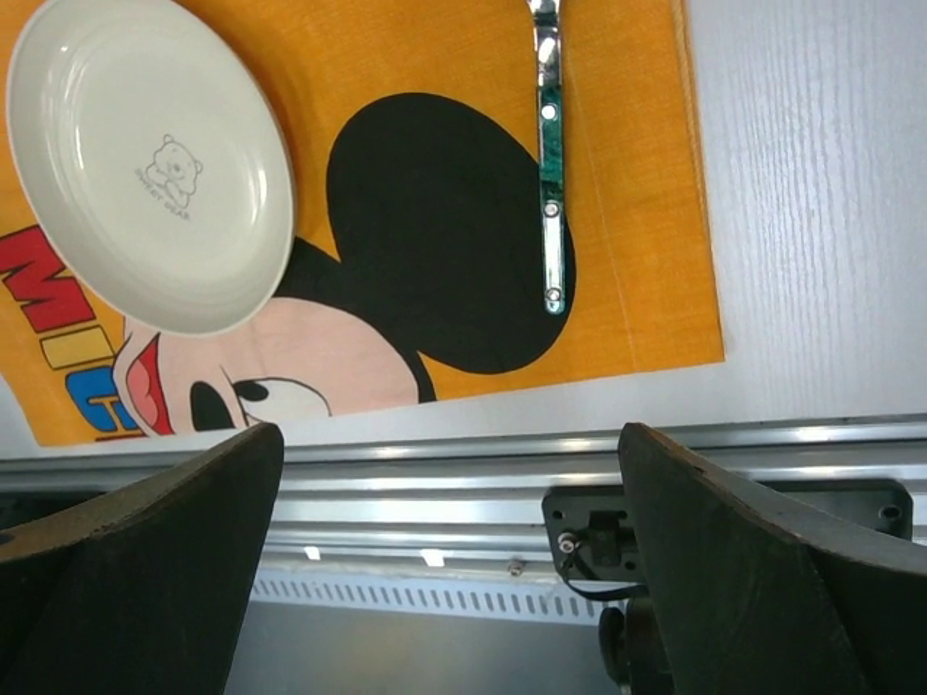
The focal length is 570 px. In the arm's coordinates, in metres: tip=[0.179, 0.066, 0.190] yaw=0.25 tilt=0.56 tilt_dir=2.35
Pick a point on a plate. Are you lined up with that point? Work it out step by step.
Plate: at (147, 141)
Spot straight below the gripper: (551, 271)
Gap right in the image ~ -0.252 m
Gap up in the image ~ 0.061 m
Image right, in the arm's axes = (cos(yaw), sin(yaw)) = (cos(0.25), sin(0.25)) = (0.969, 0.247)
Image up, in the arm's axes = (-sin(yaw), cos(yaw)) = (-0.247, 0.969)
Move = gap right * image right + gap up * image up = -0.252 * (0.969, 0.247) + 0.061 * (-0.247, 0.969) = (-0.259, -0.003) m
Target = tip + move = (0.179, 0.066) + (-0.259, -0.003) = (-0.080, 0.063) m
Length of the move = sqrt((-0.259)**2 + (-0.003)**2) = 0.259 m
Lined up (within 0.02 m)? 0.259 >= 0.02, so no
